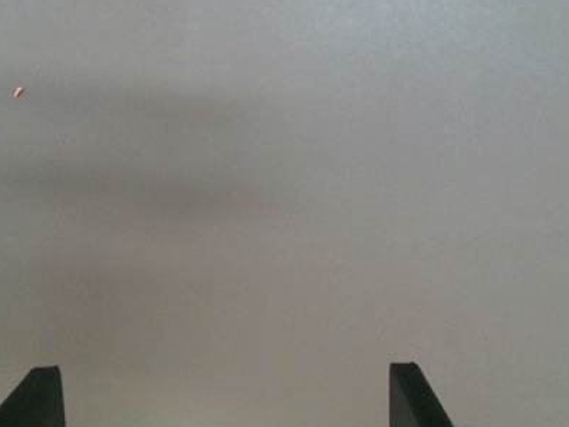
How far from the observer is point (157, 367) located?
69.1cm

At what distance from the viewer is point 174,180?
0.617m

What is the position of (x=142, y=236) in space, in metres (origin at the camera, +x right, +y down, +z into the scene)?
(-0.163, 0.026, 0.638)

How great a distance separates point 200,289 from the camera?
0.658 m

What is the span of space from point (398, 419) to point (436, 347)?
0.564 m

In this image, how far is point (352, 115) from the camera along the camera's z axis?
0.594m

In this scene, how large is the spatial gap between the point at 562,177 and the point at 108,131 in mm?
500

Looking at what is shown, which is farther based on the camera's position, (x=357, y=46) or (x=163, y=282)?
(x=163, y=282)

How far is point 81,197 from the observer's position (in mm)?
624

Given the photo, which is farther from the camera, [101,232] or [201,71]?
[101,232]

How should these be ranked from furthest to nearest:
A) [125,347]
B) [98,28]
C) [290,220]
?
[125,347], [290,220], [98,28]

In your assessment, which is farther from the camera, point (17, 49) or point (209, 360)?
point (209, 360)

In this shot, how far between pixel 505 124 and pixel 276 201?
0.852 feet

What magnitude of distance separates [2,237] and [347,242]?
401mm

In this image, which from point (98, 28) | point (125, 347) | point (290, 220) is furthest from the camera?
point (125, 347)

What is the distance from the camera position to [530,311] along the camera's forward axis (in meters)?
0.663

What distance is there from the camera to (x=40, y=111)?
0.594 meters

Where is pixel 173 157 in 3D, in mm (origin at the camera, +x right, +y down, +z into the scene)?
(-124, -62, 610)

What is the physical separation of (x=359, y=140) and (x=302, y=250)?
142 millimetres

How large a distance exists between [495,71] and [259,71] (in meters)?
0.247

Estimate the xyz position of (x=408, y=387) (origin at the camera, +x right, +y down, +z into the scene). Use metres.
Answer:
(0.029, 0.041, 0.137)

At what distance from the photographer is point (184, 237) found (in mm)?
639

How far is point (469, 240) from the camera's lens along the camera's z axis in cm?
63.7
